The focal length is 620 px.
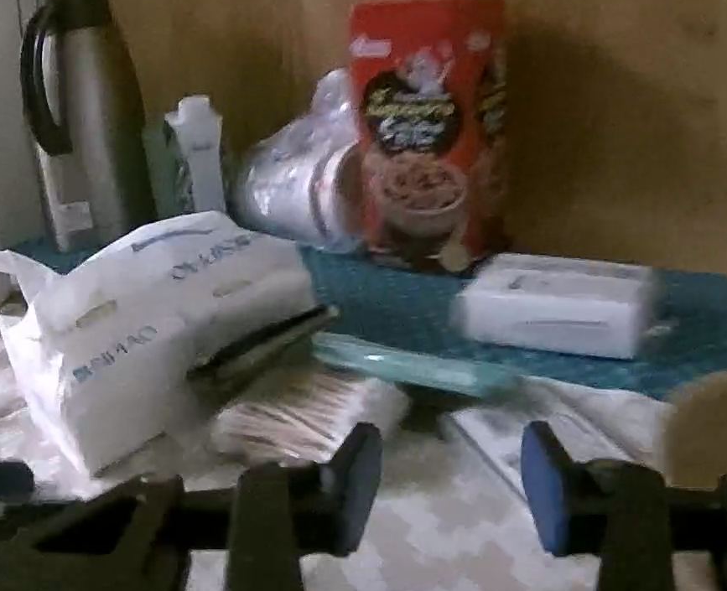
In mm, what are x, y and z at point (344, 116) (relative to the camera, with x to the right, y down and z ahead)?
(-17, -140, 475)

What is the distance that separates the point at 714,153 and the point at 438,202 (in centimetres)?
19.5

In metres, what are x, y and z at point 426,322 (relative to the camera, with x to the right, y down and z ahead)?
(0.035, 0.015, 0.344)

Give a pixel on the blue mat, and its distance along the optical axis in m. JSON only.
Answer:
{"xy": [717, 337], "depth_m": 0.291}

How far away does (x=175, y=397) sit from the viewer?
273 millimetres

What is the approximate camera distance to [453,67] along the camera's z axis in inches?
13.57

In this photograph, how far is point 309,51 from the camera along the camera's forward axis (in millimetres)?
512

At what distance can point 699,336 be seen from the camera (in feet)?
0.97

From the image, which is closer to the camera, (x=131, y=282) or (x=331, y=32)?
(x=131, y=282)

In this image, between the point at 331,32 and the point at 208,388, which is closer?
the point at 208,388

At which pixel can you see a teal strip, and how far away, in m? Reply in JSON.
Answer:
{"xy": [415, 375], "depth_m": 0.250}

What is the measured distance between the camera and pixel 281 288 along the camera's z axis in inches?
12.23

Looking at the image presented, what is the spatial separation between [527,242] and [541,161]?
6.6 centimetres

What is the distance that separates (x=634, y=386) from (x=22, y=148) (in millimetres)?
766

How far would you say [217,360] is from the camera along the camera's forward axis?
272mm

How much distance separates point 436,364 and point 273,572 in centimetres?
18.5

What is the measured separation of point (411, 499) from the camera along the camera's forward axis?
0.22 meters

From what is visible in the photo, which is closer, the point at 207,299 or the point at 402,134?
the point at 207,299

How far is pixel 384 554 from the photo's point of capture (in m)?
0.20
